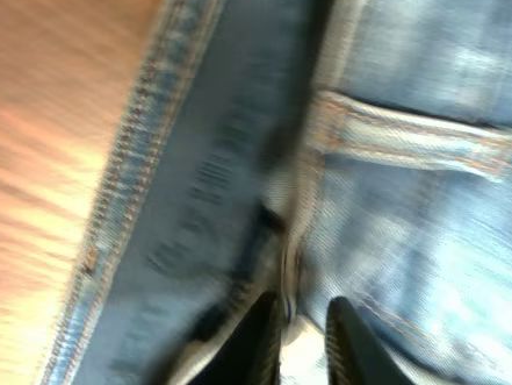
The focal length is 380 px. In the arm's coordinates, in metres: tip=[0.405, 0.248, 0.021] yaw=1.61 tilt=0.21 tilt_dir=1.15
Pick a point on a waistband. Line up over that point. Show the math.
Waistband: at (225, 151)
Going straight down, the gripper lands at: (291, 250)
Error right in the picture ~ -0.017 m
Error up in the picture ~ 0.032 m
Picture right, in the arm's axes = (cos(yaw), sin(yaw)) = (cos(1.61), sin(1.61)) = (-0.039, 0.999)
Picture up, in the arm's axes = (-sin(yaw), cos(yaw)) = (-0.999, -0.039)
Move = error right * picture right + error up * picture up = -0.017 * (-0.039, 0.999) + 0.032 * (-0.999, -0.039) = (-0.031, -0.018) m
New position = tip + move = (0.405, 0.248) + (-0.031, -0.018) = (0.374, 0.230) m
Length of the move = sqrt((-0.031)**2 + (-0.018)**2) = 0.036 m
Lined up before moving (within 0.02 m)? 0.036 >= 0.02, so no
